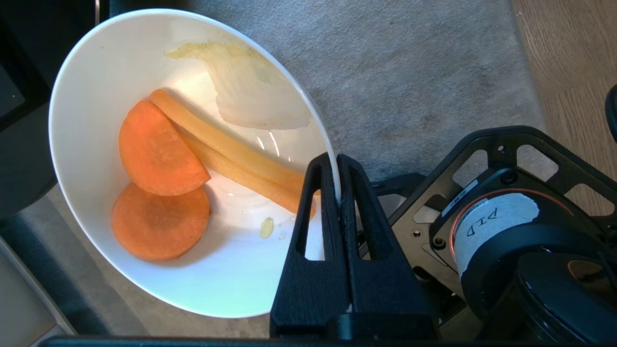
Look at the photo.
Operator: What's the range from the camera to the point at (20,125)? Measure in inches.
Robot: approx. 18 in
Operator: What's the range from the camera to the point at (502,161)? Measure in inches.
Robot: approx. 10 in
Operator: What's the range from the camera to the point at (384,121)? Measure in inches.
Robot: approx. 30 in
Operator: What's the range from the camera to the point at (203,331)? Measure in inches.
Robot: approx. 45 in
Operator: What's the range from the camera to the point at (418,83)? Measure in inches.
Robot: approx. 29 in
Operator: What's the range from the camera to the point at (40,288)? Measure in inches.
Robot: approx. 42 in
